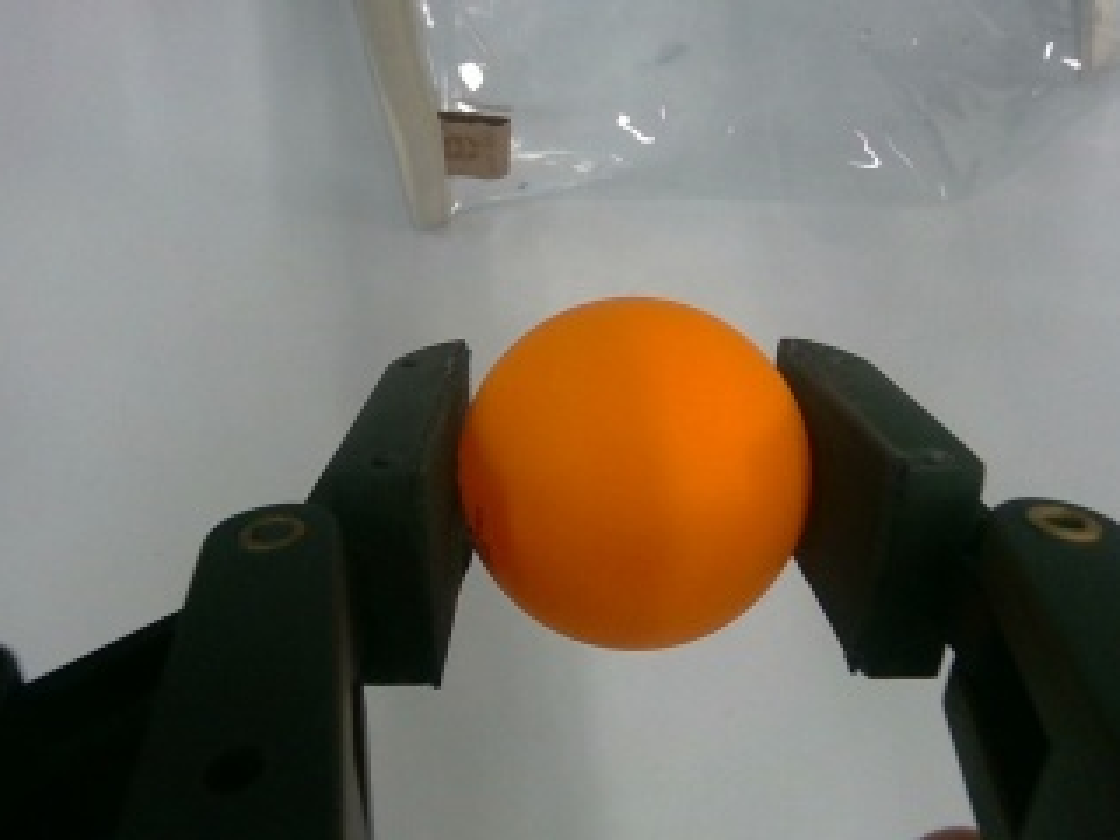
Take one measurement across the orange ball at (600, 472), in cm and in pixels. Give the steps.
True span ≈ 4.0 cm
Edge pixels: (460, 472), (806, 472)
Span in pixels = 806 - 460 = 346 px
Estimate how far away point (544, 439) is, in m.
0.081
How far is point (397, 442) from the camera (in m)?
0.079
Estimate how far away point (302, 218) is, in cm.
24.1
